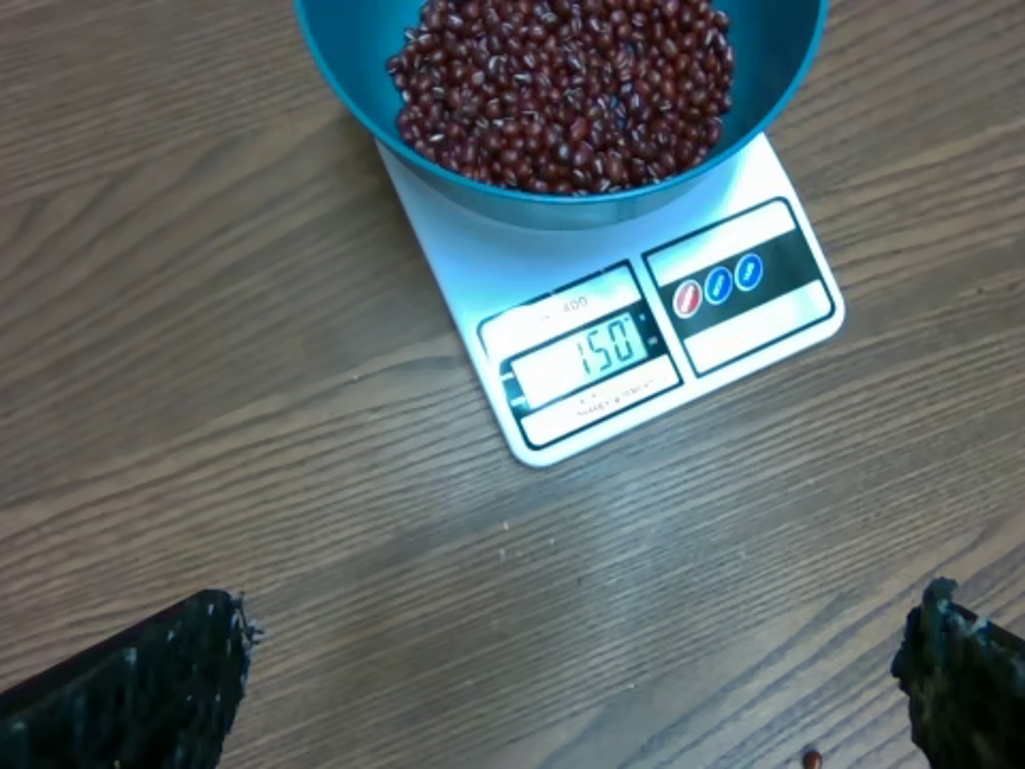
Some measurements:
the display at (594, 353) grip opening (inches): 0.8
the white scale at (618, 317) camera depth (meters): 0.281
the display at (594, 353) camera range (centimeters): 27.9
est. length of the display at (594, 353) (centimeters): 5.2
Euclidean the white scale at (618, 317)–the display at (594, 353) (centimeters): 1.8
